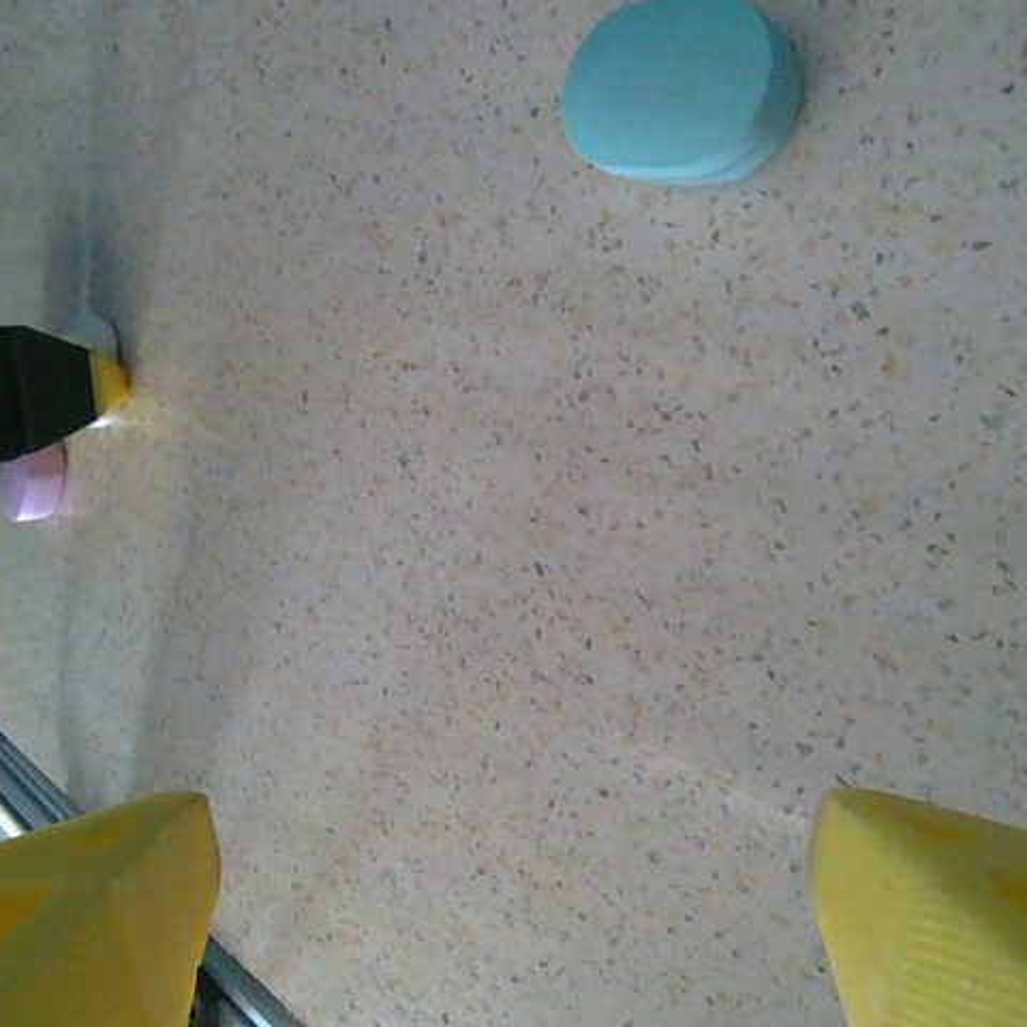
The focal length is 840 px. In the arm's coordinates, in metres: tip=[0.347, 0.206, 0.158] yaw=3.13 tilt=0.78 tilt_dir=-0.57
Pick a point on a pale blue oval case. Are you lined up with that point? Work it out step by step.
Pale blue oval case: pixel (683, 90)
Spot straight below the gripper: (895, 625)
Gap right in the picture ≈ -0.043 m
Gap up in the picture ≈ 0.130 m
Picture right, in the arm's axes = (cos(yaw), sin(yaw)) = (cos(3.13), sin(3.13)) = (-1.000, 0.012)
Picture up, in the arm's axes = (-sin(yaw), cos(yaw)) = (-0.012, -1.000)
Move = gap right × picture right + gap up × picture up = -0.043 × (-1.000, 0.012) + 0.130 × (-0.012, -1.000) = (0.041, -0.131) m
Target = tip + move = (0.347, 0.206) + (0.041, -0.131) = (0.388, 0.075) m
Distance to move = √(0.041² + (-0.131)²) = 0.137 m
Lined up (within 0.02 m)? 0.137 ≥ 0.02, so no
